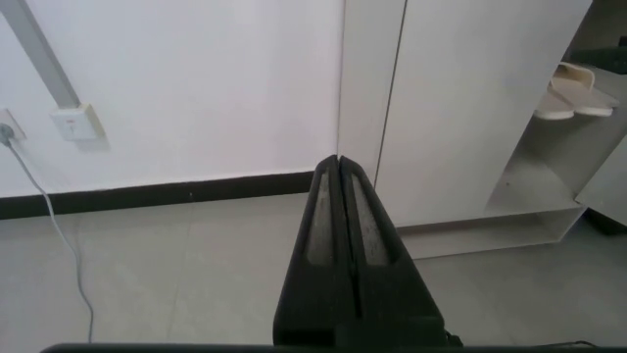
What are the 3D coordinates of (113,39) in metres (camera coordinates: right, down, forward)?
(-0.415, -0.290, 0.657)

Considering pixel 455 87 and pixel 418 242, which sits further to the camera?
pixel 418 242

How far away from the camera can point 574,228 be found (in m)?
0.93

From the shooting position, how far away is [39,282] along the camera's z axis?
0.77 metres

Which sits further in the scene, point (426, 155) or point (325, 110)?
point (325, 110)

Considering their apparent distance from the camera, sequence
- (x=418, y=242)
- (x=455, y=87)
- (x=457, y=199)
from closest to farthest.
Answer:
1. (x=455, y=87)
2. (x=457, y=199)
3. (x=418, y=242)

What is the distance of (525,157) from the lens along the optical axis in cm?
90.1

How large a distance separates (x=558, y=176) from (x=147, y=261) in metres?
1.10

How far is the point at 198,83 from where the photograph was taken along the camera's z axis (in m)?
0.74

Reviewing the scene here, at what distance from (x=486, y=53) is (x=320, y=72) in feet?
1.25

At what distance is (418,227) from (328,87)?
0.45 metres

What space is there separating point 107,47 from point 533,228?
116.4 cm

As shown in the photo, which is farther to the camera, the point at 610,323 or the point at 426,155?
the point at 610,323

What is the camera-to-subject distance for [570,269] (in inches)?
33.33

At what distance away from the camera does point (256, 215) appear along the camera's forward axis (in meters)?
0.91

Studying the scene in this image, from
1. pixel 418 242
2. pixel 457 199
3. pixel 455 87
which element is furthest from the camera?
pixel 418 242

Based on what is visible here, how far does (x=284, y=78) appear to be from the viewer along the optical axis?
0.76 meters

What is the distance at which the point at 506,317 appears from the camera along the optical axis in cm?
75.5

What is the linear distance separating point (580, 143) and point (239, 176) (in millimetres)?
877

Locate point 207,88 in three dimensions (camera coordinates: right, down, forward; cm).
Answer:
(-24.8, -21.2, 74.5)

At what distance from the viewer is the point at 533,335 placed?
730 mm

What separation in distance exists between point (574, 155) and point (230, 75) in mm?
867

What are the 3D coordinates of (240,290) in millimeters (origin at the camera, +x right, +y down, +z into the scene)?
(-174, 268, 765)
